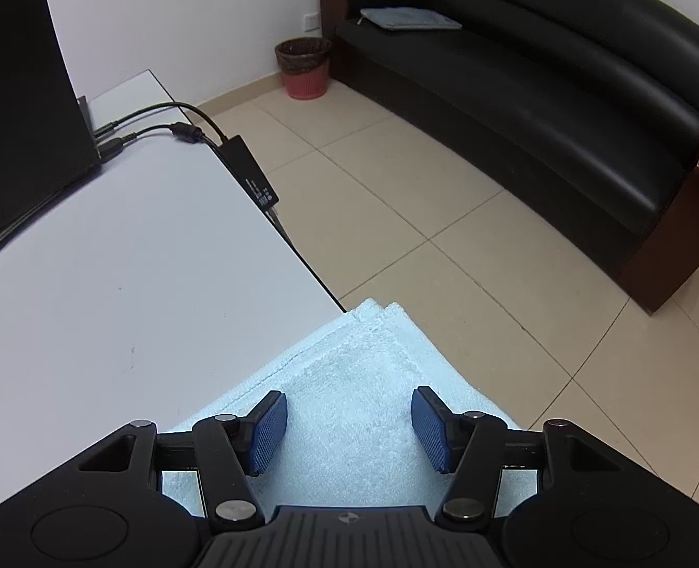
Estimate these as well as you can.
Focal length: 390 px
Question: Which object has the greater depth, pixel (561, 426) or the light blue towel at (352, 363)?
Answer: The light blue towel at (352, 363) sits farther back.

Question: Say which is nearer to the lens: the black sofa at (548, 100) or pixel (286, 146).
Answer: It's the black sofa at (548, 100).

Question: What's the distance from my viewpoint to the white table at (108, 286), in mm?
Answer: Depth: 210 mm.

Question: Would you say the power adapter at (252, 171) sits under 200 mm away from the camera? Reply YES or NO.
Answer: NO.

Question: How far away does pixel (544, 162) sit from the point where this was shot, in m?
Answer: About 1.082 m.

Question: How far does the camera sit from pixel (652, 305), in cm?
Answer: The camera is 99.6 cm from pixel (652, 305).

